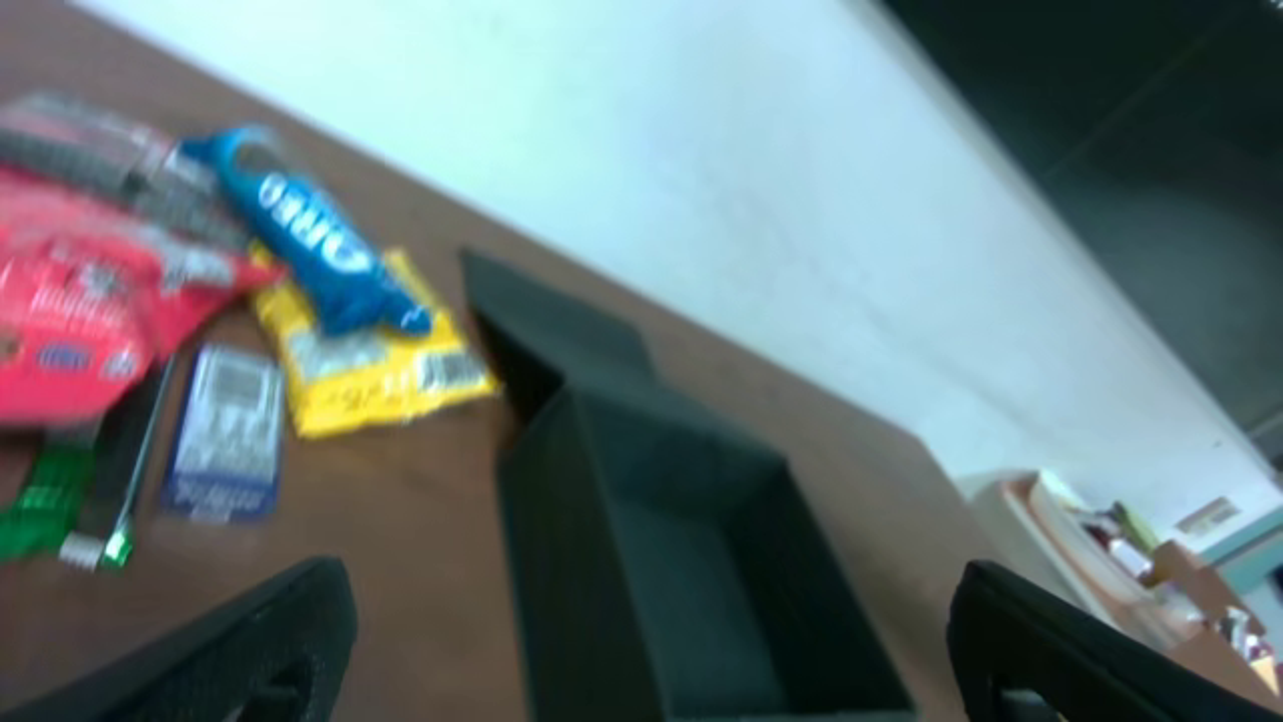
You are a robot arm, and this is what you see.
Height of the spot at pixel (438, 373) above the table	1.6 in.
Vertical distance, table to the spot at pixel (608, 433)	2.2 in.
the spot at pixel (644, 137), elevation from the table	5.6 in.
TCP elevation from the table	7.8 in.
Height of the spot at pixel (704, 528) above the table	0.0 in.
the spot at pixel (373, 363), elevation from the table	1.4 in.
